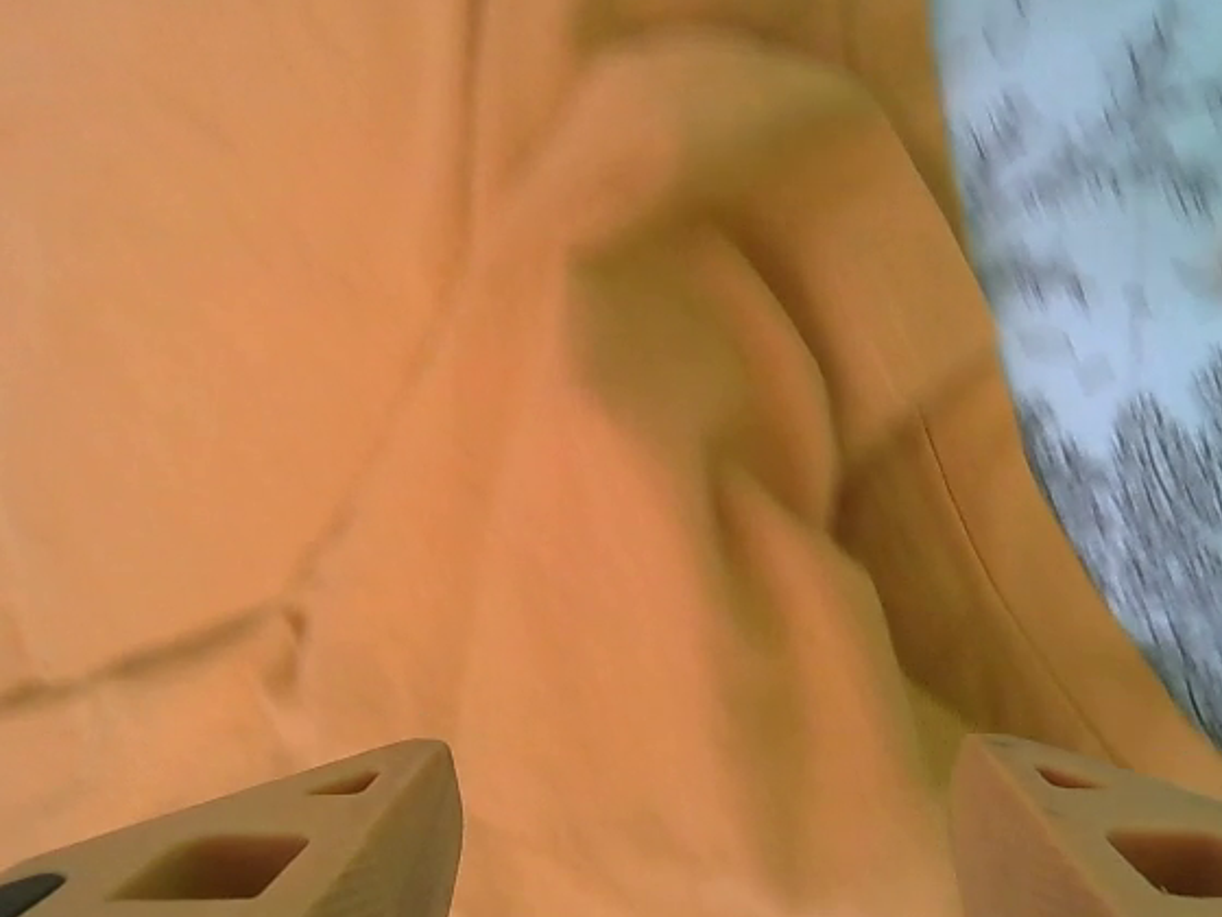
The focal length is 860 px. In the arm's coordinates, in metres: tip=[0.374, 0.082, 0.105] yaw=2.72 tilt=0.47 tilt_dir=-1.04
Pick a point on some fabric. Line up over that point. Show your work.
Fabric: pixel (507, 324)
Going straight down, the gripper lands at: (837, 608)
Error right in the picture ≈ -0.070 m
Error up in the picture ≈ 0.048 m
Picture right, in the arm's axes = (cos(yaw), sin(yaw)) = (cos(2.72), sin(2.72)) = (-0.912, 0.409)
Picture up, in the arm's axes = (-sin(yaw), cos(yaw)) = (-0.409, -0.912)
Move = error right × picture right + error up × picture up = -0.070 × (-0.912, 0.409) + 0.048 × (-0.409, -0.912) = (0.044, -0.072) m
New position = tip + move = (0.374, 0.082) + (0.044, -0.072) = (0.418, 0.010) m
Length of the move = √(0.044² + (-0.072)²) = 0.084 m
Lined up before the move (within 0.02 m)? 0.084 ≥ 0.02, so no
